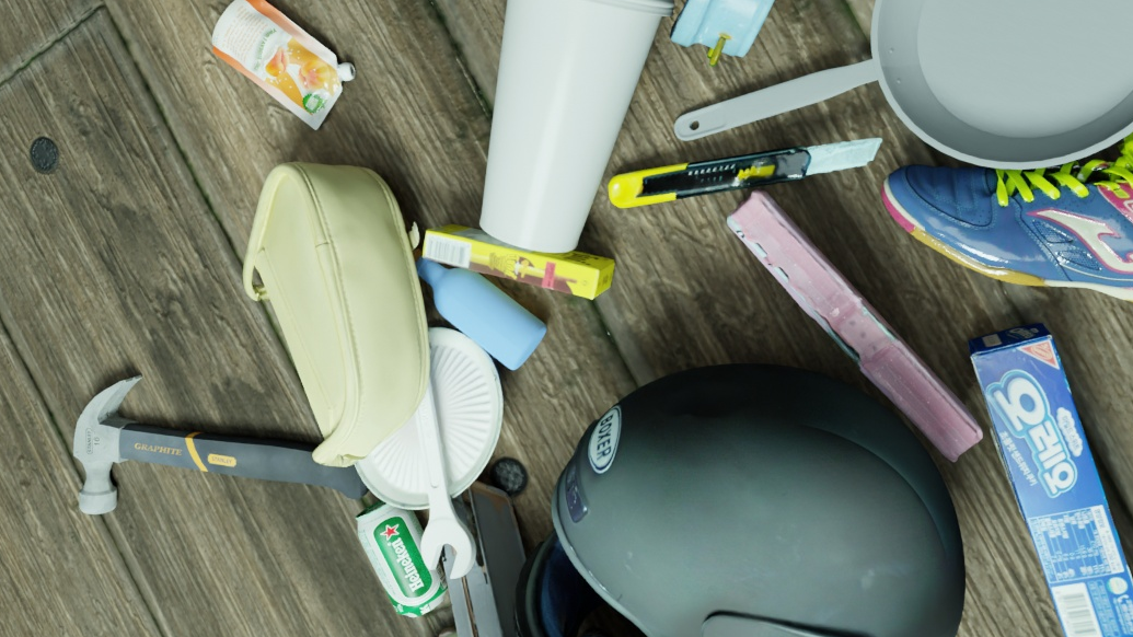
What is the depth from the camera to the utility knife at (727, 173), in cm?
76.3
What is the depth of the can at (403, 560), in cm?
89.7
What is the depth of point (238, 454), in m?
0.942
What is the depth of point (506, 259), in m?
0.812
